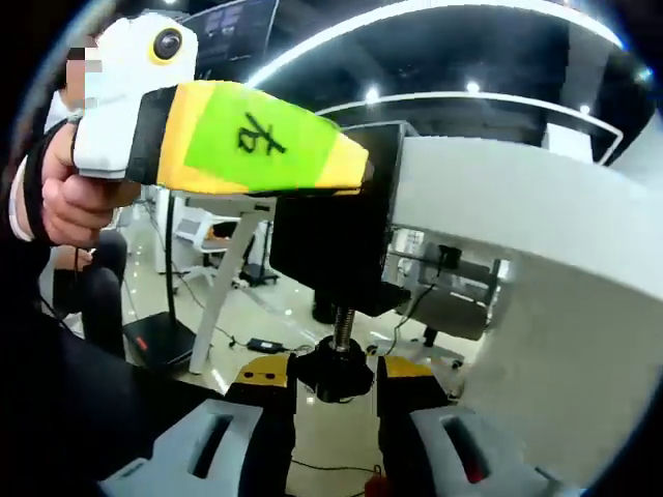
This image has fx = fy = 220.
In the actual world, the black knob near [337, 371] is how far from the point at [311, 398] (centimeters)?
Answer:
Somewhere around 86.2 cm.
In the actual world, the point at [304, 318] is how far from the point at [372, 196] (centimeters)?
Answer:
Somewhere around 152.3 cm.
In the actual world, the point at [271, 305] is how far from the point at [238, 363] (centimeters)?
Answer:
Somewhere around 71.5 cm.
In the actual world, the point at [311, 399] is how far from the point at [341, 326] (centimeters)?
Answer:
Somewhere around 87.0 cm.
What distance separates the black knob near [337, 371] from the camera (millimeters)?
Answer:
Around 94 mm.
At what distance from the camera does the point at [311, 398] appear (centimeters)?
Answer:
Approximately 74.4 cm.
